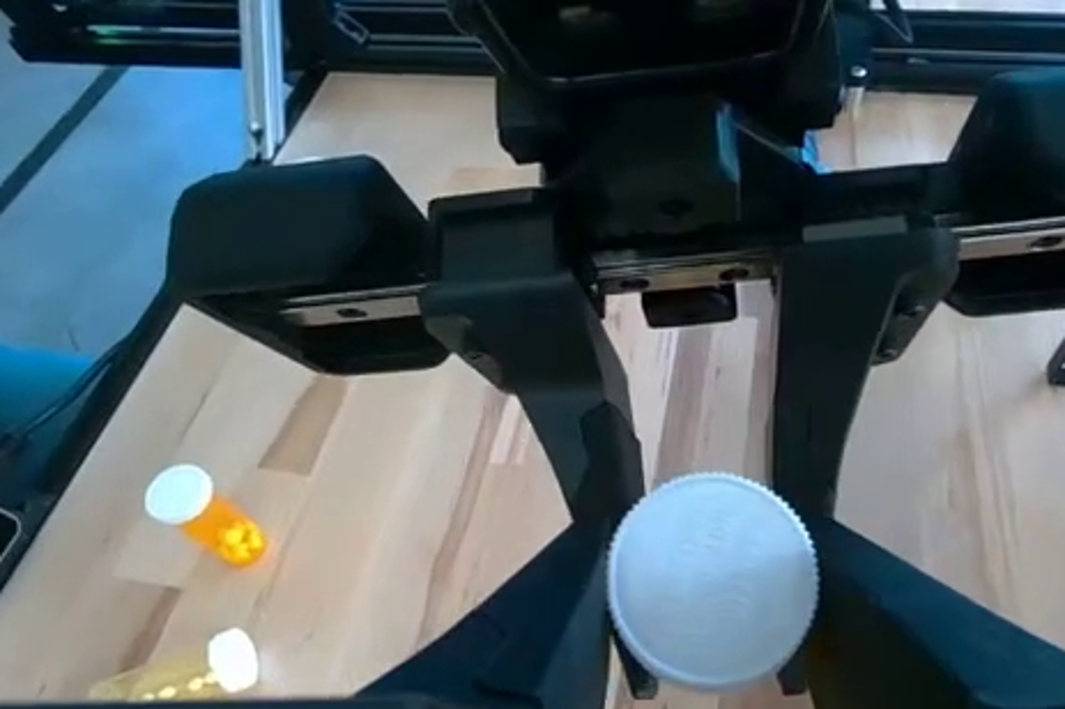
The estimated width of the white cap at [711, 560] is 2.5 cm.
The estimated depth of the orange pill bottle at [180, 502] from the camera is 31.7 cm.
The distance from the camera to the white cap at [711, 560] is 8.8 cm.
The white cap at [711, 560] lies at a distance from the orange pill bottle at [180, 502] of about 30.8 cm.
